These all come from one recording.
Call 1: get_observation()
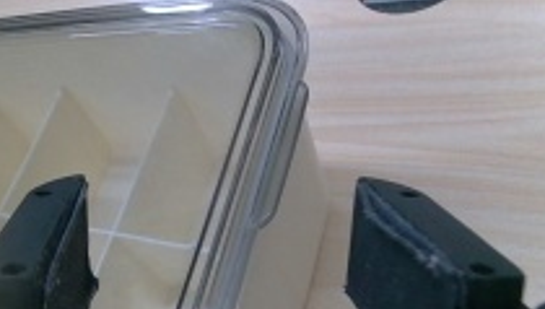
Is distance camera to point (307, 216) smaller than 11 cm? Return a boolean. false
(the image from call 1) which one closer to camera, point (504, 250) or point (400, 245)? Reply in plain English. Point (400, 245) is nearer the lens.
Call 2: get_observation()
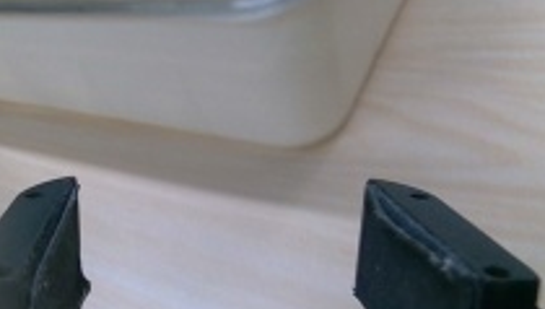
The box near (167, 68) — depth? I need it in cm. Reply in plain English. The box near (167, 68) sits about 23.1 cm away.
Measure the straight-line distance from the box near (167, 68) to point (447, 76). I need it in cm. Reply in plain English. Estimated: 12.2 cm.
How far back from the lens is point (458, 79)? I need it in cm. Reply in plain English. Its depth is about 26.1 cm.
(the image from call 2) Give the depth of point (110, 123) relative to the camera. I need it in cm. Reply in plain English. 29.3 cm.
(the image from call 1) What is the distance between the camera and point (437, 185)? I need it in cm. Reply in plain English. Point (437, 185) sits about 21.8 cm away.
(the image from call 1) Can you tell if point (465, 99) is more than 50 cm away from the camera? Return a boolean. false
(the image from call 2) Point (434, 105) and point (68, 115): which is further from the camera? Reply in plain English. My answer is point (68, 115).
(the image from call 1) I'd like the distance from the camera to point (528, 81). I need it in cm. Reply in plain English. I'd say 23.1 cm.
